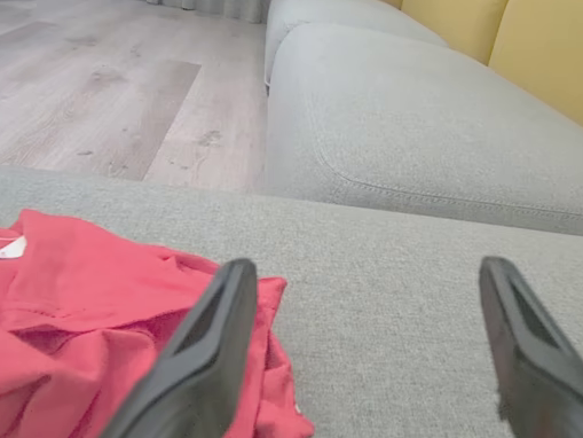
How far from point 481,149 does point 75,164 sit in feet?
3.086

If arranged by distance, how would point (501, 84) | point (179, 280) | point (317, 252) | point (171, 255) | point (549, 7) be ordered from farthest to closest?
point (549, 7)
point (501, 84)
point (317, 252)
point (171, 255)
point (179, 280)

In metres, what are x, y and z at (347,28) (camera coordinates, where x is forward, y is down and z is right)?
(1.434, -0.485, 0.145)

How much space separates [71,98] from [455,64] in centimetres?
109.1

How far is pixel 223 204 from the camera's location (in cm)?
41.2

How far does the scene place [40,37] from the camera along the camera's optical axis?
7.427 feet

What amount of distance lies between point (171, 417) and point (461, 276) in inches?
11.96

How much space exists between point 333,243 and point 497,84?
915mm

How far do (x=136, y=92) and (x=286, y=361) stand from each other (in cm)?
175.3

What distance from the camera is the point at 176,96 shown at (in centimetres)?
187.3

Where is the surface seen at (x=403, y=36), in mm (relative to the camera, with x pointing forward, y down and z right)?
(1621, -533, 328)

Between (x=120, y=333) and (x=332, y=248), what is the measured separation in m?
0.187

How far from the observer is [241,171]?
1.417 m

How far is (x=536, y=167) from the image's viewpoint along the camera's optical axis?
675mm

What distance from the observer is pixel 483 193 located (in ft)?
2.055

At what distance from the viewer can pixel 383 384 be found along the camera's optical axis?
249 mm

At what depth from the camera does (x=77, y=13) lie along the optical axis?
2.784 metres

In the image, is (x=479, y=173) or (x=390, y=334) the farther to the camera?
(x=479, y=173)

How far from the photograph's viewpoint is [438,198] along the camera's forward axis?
0.613 m

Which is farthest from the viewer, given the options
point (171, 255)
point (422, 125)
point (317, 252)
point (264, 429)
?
point (422, 125)

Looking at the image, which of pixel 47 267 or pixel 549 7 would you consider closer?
pixel 47 267

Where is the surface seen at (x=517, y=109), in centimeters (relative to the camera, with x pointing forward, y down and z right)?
(94.1, -19.2, 39.3)

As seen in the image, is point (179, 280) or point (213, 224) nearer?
point (179, 280)
